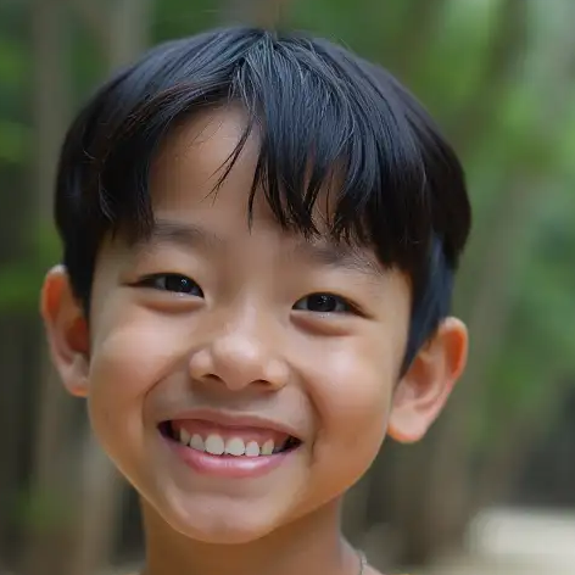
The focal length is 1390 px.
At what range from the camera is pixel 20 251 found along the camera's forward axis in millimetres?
10329

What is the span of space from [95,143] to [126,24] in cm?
538

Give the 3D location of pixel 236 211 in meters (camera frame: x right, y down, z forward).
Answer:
(-0.04, -0.06, 1.04)

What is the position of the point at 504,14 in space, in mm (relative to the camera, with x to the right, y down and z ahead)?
(1503, -1889, 9868)

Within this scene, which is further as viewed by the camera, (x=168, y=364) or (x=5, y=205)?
(x=5, y=205)

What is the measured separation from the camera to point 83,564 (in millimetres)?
6150

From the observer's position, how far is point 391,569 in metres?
11.8

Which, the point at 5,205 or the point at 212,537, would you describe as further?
the point at 5,205

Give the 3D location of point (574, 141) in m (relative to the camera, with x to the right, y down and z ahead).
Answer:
(2.34, -1.18, 11.59)

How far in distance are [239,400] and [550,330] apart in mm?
12856

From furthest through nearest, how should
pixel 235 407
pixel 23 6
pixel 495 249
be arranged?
pixel 495 249 → pixel 23 6 → pixel 235 407

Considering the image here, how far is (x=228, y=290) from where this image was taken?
3.43 feet

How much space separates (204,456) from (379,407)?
0.15 m

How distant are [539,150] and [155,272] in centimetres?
891

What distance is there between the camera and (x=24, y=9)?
973 cm

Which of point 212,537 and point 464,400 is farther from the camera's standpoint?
point 464,400

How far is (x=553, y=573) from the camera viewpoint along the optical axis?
12.1 meters

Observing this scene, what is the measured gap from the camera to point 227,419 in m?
1.03

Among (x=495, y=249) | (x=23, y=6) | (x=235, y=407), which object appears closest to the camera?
(x=235, y=407)

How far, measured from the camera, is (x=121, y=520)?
12.4 metres

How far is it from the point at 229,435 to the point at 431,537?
459 inches

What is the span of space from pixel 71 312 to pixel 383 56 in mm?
8104

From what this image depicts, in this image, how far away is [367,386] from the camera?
106 centimetres
